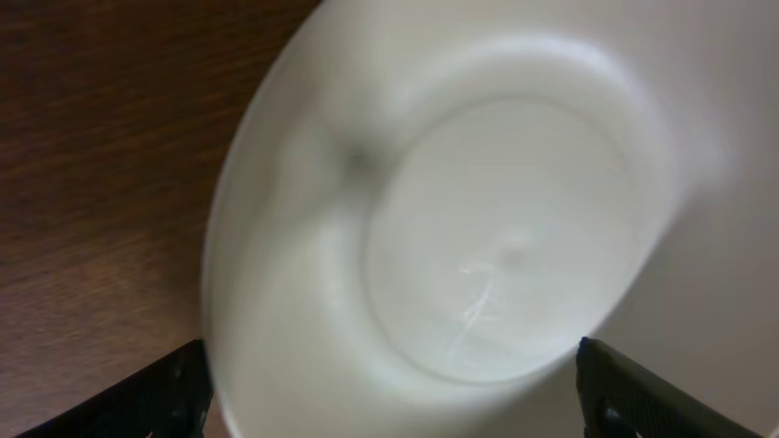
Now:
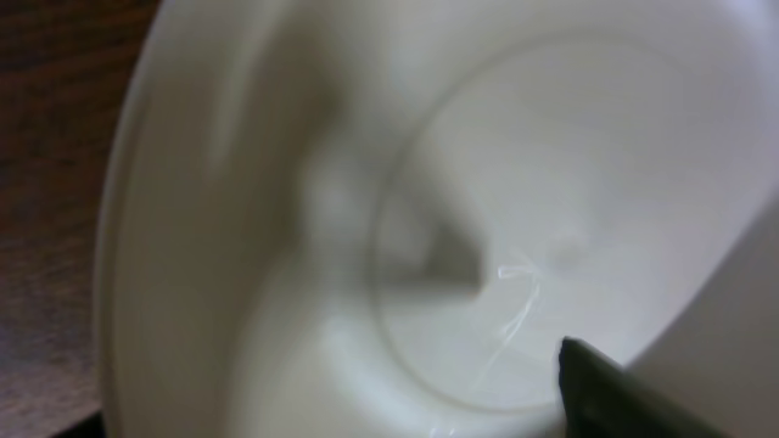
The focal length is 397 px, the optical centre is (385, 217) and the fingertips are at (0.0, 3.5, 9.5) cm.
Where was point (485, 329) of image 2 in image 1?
[450, 314]
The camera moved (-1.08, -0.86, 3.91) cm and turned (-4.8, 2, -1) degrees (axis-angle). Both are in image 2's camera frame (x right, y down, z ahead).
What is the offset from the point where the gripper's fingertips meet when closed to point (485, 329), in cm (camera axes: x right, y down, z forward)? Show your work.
In image 1: (450, 314)
Lens distortion: small
Without the rotation = (450, 314) rotated by (4.8, -2, 1) degrees = (433, 280)
Disparity in x = 433 - 485 = -52 px
Pixels from centre = 433 - 385 = 48 px
Depth = (focal length × move right - pixels from centre × move ahead) / disparity = (397 × (-1.08) - 48 × 3.91) / (-52) = (-428.76 - 187.68) / (-52) = -616.44 / (-52) = 11.9 cm
Right of the camera = (x - centre x) × depth / focal length = (485 - 385) × 11.9 / 397 = 3.0 cm
Down from the camera = (y - centre y) × depth / focal length = (329 - 217) × 11.9 / 397 = 3.4 cm
From the fingertips = (right, down, depth) - fingertips = (3.0, 3.4, 11.9) - (0.0, 3.5, 9.5) = (3.0, -0.1, 2.4) cm
Between the fingers? no
